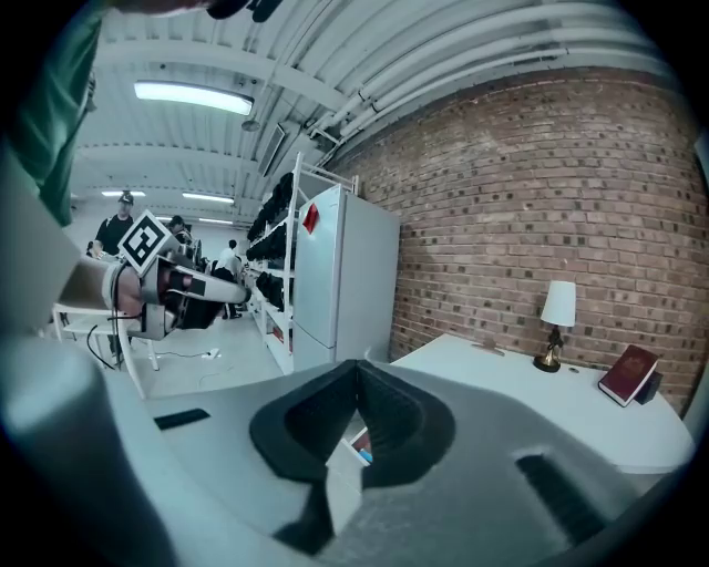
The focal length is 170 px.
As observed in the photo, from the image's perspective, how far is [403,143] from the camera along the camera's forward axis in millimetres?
1170

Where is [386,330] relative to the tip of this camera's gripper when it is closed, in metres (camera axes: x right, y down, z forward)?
(0.228, 0.331, 1.042)

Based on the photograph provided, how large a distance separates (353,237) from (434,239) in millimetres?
544

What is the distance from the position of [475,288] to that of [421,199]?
70.1 cm

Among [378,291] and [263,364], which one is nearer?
[378,291]

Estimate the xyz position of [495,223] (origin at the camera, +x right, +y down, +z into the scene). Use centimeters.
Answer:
(76.6, -29.4, 72.6)

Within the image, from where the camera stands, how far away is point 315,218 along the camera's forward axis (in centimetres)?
92.7

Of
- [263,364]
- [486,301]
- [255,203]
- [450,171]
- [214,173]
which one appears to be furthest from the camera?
[255,203]

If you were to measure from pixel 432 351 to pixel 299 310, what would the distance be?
85.0 cm

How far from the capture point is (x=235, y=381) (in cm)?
118.6

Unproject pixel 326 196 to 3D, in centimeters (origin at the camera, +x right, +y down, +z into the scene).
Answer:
(-15.9, -44.4, 85.8)

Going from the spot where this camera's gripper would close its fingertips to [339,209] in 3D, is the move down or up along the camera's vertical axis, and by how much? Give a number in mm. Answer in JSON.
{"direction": "up", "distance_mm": 386}

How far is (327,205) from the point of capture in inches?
33.42

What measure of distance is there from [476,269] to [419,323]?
515 millimetres

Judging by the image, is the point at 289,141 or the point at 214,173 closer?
the point at 289,141

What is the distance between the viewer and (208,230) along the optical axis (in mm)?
4004

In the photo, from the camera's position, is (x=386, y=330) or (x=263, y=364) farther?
(x=263, y=364)

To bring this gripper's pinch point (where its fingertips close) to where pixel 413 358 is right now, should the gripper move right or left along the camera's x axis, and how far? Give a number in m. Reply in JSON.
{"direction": "right", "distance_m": 0.260}

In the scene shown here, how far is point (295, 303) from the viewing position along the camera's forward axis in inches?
45.66

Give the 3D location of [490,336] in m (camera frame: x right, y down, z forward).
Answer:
(0.738, 0.324, 0.736)

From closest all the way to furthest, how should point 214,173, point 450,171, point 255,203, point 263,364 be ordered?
1. point 450,171
2. point 263,364
3. point 214,173
4. point 255,203

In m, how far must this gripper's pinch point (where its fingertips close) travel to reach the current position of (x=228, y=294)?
0.183

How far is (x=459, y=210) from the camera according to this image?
0.881 metres

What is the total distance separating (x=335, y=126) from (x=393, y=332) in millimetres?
2166

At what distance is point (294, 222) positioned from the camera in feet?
3.948

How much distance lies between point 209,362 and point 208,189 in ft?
14.281

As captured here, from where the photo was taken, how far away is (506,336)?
0.668 m
